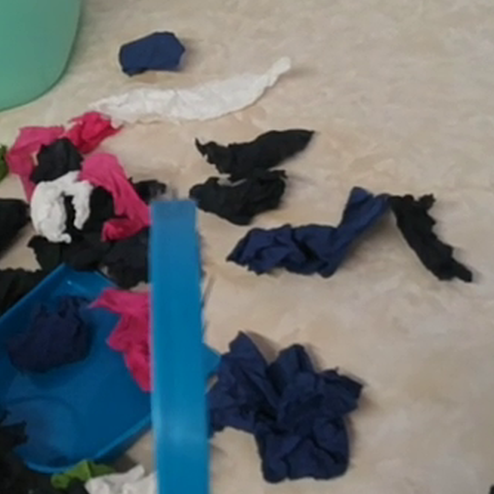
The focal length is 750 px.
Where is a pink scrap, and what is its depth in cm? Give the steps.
Position in the image: (102, 170)
Endpoints: (99, 152), (130, 235)
Span in the image = sqrt((130 - 99)^2 + (235 - 152)^2) = 89 px
Real span: about 5.6 cm
Depth = focal length * real span / span in the image = 750 * 5.6 / 89 = 47.2 cm
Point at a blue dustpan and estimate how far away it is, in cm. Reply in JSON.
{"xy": [83, 410], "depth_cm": 39.4}
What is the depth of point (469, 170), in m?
0.429
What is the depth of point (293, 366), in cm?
36.8
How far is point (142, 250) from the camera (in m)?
0.423
